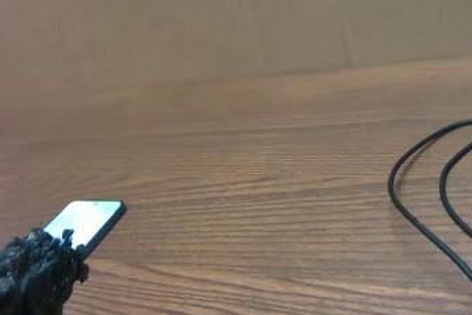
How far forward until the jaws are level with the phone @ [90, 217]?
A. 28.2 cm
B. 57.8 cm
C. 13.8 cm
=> A.
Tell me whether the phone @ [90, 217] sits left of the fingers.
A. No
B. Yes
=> B.
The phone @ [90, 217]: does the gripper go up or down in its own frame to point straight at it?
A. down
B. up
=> A.
